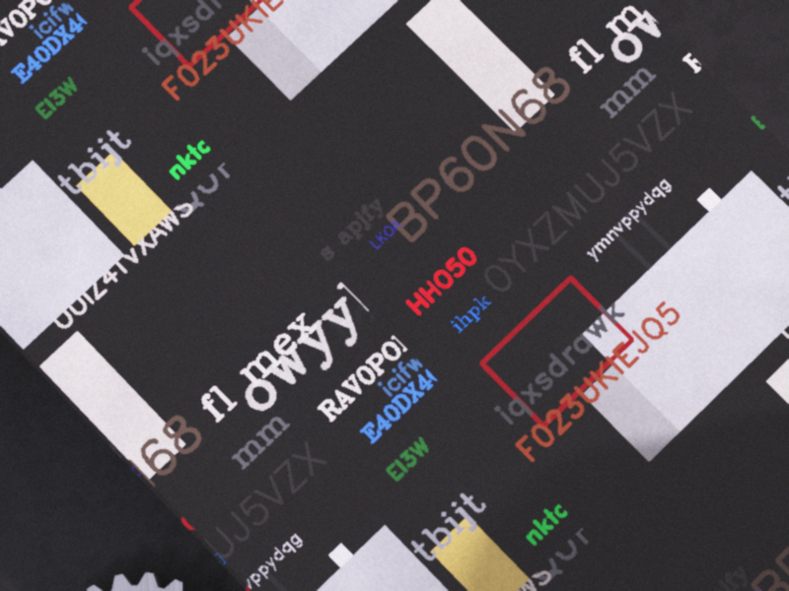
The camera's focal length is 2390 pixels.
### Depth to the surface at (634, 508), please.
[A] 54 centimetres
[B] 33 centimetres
[A] 54 centimetres

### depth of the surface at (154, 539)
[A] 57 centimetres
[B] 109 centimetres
[A] 57 centimetres

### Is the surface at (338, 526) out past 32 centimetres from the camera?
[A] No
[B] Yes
[B] Yes

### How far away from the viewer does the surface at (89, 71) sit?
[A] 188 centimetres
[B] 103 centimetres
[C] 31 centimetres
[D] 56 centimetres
[D] 56 centimetres

